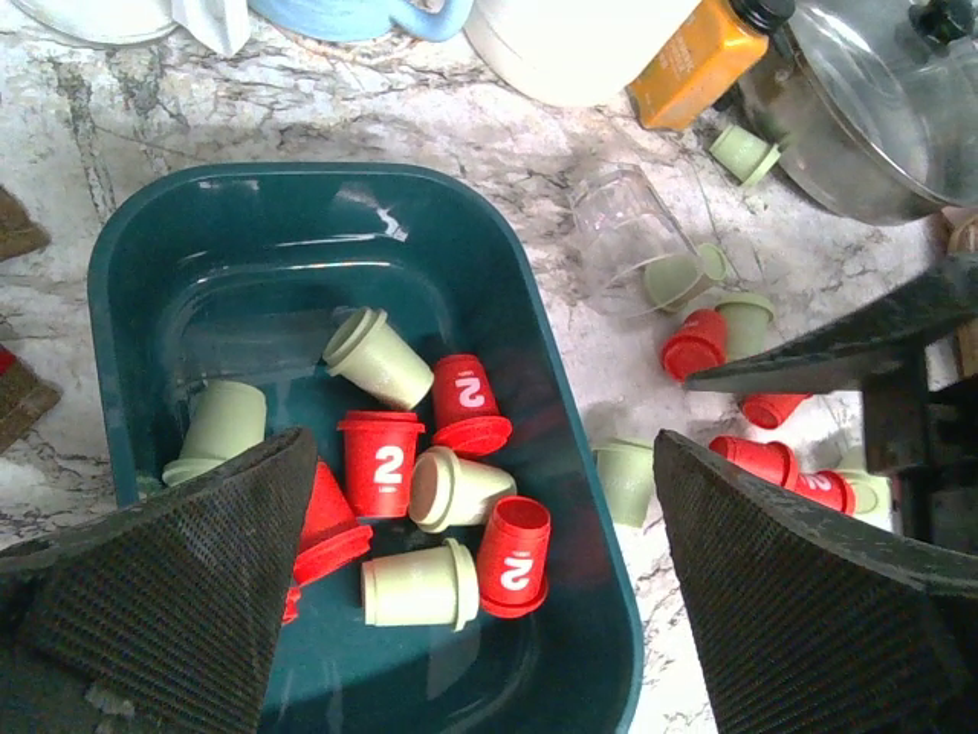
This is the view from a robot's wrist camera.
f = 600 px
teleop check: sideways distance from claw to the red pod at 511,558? 1.5 cm right.
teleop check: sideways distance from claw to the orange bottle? 14.4 cm right.
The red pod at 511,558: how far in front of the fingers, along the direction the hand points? About 1.2 cm along the axis.
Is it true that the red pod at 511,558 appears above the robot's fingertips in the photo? No.
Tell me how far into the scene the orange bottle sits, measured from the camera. It's 35.0 cm away.
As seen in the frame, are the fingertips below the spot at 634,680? No.
